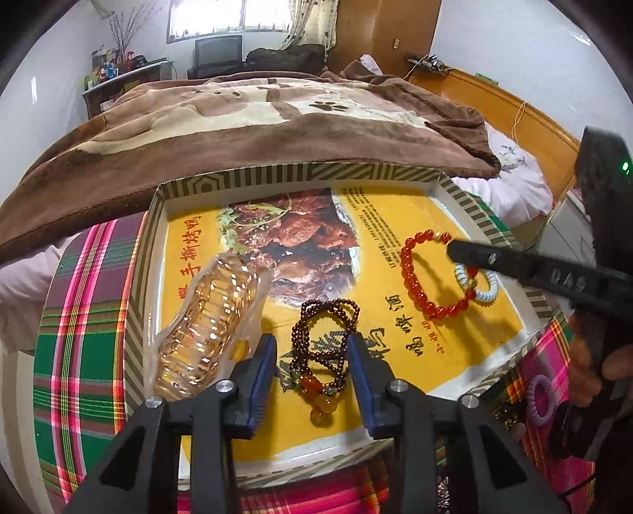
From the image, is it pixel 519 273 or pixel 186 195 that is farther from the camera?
pixel 186 195

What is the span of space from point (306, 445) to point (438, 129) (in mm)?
1060

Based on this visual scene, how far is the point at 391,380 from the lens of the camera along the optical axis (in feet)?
0.262

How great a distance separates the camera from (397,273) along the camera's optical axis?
0.188 metres

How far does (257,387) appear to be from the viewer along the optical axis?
8.0 centimetres

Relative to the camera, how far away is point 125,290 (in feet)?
0.495

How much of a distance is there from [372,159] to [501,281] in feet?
1.088

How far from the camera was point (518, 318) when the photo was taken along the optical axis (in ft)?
0.588

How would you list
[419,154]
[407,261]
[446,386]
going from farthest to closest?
1. [419,154]
2. [407,261]
3. [446,386]

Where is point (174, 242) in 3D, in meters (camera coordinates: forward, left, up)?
(0.184, 0.120, 0.029)

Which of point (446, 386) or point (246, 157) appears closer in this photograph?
point (446, 386)

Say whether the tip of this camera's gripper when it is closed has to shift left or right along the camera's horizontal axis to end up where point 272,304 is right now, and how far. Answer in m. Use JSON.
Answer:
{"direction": "left", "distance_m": 0.027}

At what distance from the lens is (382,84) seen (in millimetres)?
1128

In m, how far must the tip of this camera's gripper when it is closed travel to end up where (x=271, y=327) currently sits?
0.032

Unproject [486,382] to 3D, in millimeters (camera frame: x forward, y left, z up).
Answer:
(118, -112, -68)

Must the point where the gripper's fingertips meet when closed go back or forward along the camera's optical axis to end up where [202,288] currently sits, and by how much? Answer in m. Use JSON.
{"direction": "back", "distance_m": 0.022}

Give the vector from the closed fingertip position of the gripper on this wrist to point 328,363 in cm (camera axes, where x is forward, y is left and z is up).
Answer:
(0.5, -0.9, -1.6)

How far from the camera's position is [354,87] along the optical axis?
3.571 ft

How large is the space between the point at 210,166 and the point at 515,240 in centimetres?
48.2

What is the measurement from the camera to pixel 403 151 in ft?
1.714

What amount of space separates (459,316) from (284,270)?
0.476 ft

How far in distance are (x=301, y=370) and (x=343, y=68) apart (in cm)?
228.8

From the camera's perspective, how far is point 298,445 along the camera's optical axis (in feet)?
0.358

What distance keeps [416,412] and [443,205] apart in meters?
0.284

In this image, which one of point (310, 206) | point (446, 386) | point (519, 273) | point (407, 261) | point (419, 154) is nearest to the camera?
point (519, 273)

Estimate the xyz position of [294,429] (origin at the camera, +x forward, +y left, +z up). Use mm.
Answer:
(115, 11, -84)
